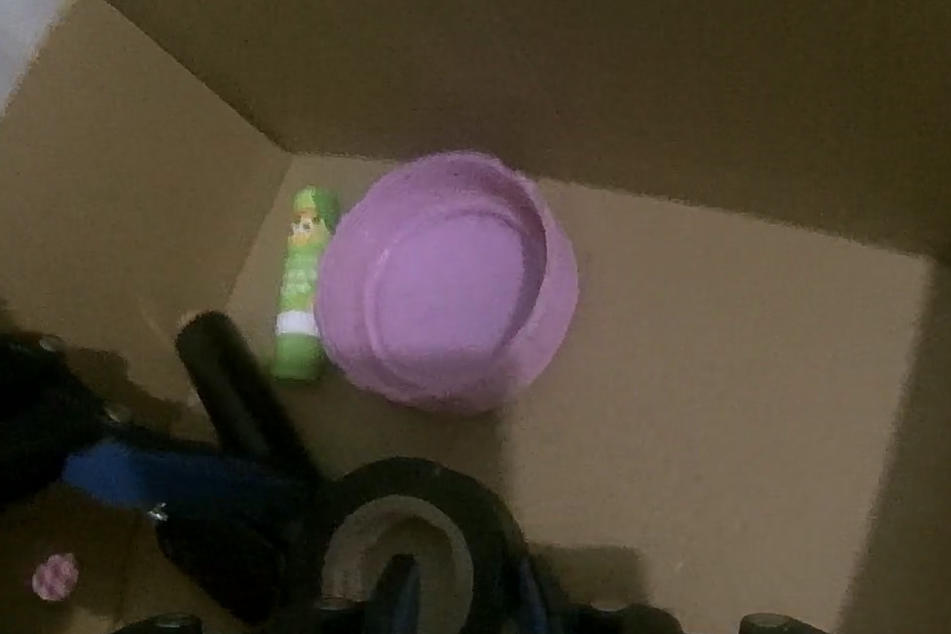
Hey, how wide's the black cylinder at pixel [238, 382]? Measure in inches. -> 0.9 inches
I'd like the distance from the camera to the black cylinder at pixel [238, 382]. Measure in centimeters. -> It's roughly 21.7 centimeters from the lens.
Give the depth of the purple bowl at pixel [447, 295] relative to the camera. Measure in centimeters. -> It's 19.5 centimeters away.
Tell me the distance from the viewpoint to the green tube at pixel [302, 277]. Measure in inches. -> Maybe 8.5 inches.
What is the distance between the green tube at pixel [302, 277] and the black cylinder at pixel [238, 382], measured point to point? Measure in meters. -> ~0.038 meters
